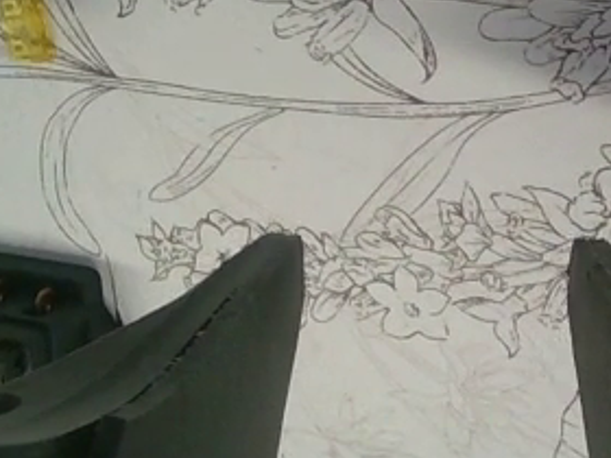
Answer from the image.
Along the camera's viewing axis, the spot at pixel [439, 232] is 8 inches out.
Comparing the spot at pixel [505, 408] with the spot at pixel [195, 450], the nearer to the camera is the spot at pixel [195, 450].
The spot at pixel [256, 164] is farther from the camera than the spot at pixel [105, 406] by 6 inches.
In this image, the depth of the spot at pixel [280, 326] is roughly 5 inches.
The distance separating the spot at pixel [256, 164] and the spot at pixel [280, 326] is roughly 4 inches.
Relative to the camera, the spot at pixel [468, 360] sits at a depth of 8 inches.
